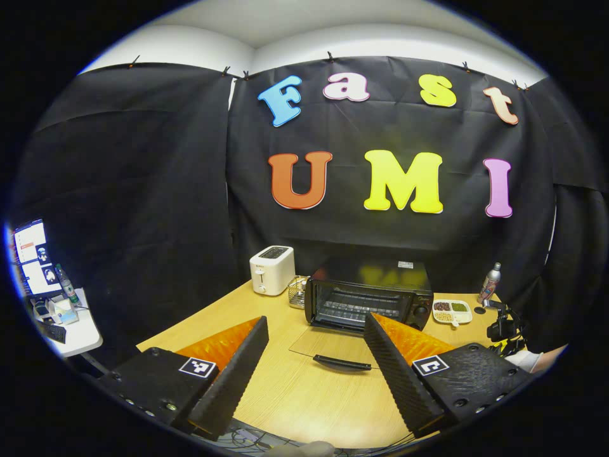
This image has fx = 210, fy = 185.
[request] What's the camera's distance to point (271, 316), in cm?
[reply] 59
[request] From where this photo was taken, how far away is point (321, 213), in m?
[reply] 0.87
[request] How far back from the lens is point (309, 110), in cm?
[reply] 80
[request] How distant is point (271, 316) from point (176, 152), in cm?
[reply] 83
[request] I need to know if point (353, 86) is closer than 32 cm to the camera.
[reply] No.
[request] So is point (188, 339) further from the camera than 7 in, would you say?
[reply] Yes.
